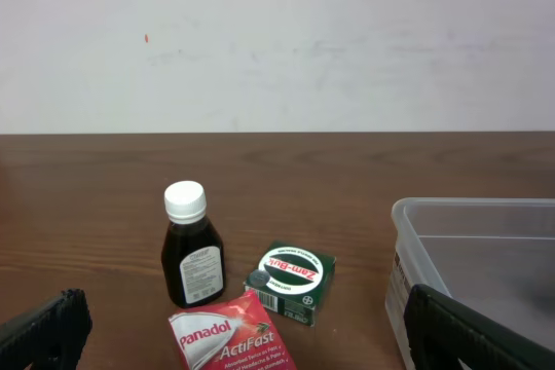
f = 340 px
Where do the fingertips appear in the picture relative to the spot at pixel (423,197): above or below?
The fingertips appear below the spot at pixel (423,197) in the picture.

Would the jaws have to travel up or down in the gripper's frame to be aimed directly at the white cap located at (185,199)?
It's down.

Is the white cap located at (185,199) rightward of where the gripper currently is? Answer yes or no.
No

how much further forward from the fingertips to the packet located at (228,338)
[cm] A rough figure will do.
I'd say 9 cm.

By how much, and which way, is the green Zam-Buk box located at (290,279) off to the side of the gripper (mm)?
My estimate is 43 mm right.

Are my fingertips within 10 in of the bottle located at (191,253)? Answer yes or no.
Yes

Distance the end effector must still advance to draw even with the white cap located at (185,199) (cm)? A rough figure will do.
14 cm ahead.

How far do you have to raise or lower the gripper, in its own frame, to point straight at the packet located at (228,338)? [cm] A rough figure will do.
Shift 12 cm down.

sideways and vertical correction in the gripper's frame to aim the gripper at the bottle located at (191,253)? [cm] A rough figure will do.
You'd move 4 cm left and 9 cm down.

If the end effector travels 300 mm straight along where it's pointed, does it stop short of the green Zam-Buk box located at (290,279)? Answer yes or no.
No

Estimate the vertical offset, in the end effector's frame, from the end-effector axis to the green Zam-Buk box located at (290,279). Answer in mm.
The gripper should go 122 mm down.

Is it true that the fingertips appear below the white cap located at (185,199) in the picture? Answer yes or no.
Yes.

